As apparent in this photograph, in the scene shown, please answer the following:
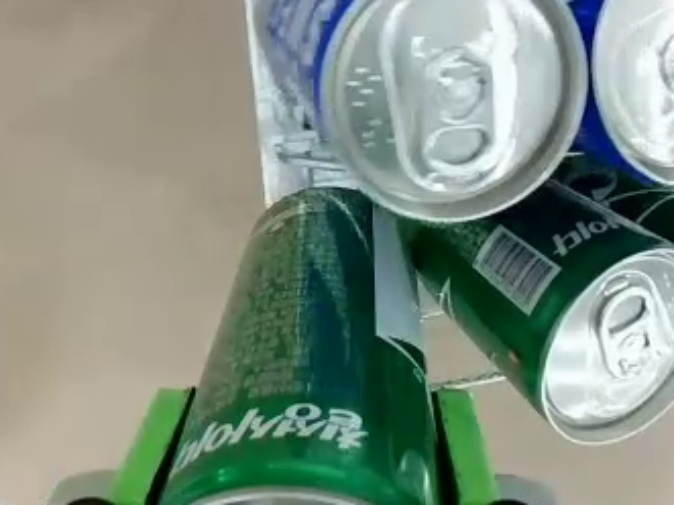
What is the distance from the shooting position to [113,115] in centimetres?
25.8

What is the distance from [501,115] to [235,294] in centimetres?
6.8

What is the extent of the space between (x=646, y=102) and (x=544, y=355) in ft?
0.20

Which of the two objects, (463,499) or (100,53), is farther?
(100,53)

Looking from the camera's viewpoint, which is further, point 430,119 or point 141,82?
point 141,82

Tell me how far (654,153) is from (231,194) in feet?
0.56

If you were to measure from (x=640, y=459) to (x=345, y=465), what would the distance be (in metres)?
0.34

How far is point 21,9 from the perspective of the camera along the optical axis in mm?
236

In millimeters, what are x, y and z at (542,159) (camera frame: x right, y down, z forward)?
(40, -18, 139)

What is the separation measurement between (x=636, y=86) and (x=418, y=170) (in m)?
0.05

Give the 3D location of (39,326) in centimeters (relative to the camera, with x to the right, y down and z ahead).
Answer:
(-12.2, 3.2, 28.5)

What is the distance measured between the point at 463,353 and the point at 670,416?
0.14 metres

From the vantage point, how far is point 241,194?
0.916ft

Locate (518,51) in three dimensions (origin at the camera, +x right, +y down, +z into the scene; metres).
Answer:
(0.034, -0.037, 0.130)

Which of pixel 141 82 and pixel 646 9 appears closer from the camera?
pixel 646 9

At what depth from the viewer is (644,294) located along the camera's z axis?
16.1cm

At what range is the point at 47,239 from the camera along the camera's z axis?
0.27 m

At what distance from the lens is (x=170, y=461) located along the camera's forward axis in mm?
119

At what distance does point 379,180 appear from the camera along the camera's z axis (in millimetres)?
137

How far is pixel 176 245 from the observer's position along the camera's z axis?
0.926 ft

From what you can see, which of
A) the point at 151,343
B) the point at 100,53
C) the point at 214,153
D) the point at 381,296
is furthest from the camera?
the point at 151,343

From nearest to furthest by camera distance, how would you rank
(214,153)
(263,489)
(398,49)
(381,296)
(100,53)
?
(263,489), (398,49), (381,296), (100,53), (214,153)

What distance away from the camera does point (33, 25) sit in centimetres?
23.9
